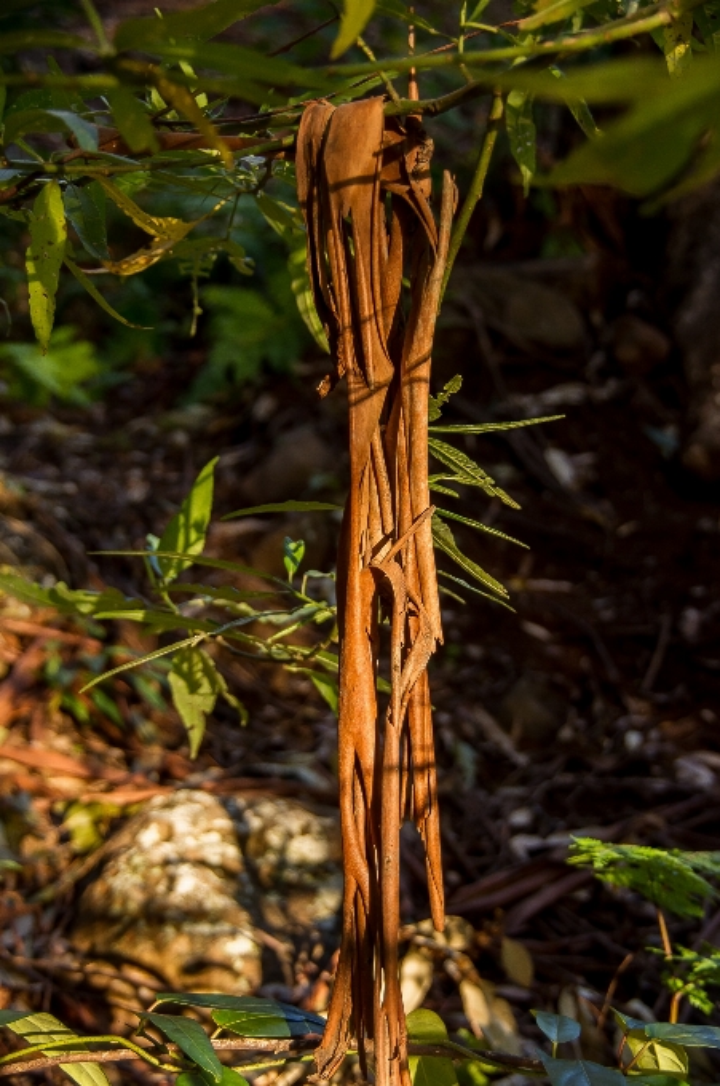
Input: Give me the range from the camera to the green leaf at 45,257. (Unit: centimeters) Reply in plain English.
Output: The camera sees the green leaf at 45,257 at a depth of 73.7 cm.
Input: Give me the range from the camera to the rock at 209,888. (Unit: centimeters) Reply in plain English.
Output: The camera sees the rock at 209,888 at a depth of 119.6 cm.
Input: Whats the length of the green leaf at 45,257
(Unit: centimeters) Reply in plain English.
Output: From one end to the other, the green leaf at 45,257 is roughly 8.7 cm.
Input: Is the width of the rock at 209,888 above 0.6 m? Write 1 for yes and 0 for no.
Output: 0
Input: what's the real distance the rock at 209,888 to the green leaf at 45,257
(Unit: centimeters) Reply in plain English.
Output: A string stretched from the rock at 209,888 to the green leaf at 45,257 would measure 63.0 cm.
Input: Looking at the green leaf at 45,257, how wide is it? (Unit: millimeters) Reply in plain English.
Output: The width across the green leaf at 45,257 works out to 18 mm.
